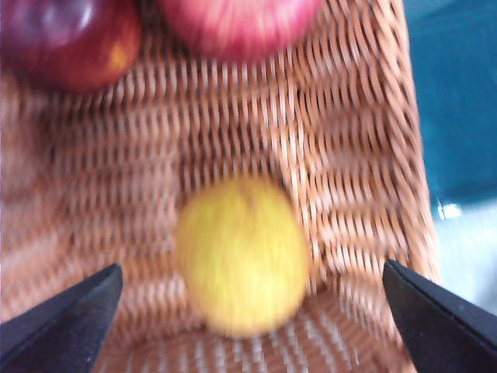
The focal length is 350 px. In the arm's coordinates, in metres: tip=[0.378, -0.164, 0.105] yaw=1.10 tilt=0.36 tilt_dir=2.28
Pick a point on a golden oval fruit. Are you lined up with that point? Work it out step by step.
Golden oval fruit: pixel (242, 257)
Going straight down, the gripper lands at: (249, 256)
Gap right in the picture ≈ -0.003 m
Gap up in the picture ≈ 0.000 m
Picture right, in the arm's axes = (cos(yaw), sin(yaw)) = (cos(1.10), sin(1.10)) = (0.454, 0.891)
Picture up, in the arm's axes = (-sin(yaw), cos(yaw)) = (-0.891, 0.454)
Move = gap right * picture right + gap up * picture up = -0.003 * (0.454, 0.891) + 0.000 * (-0.891, 0.454) = (-0.001, -0.003) m
Target = tip + move = (0.378, -0.164) + (-0.001, -0.003) = (0.377, -0.167) m
Distance to move = sqrt((-0.001)^2 + (-0.003)^2) = 0.003 m
Lined up (within 0.02 m)? 0.003 < 0.02, so yes
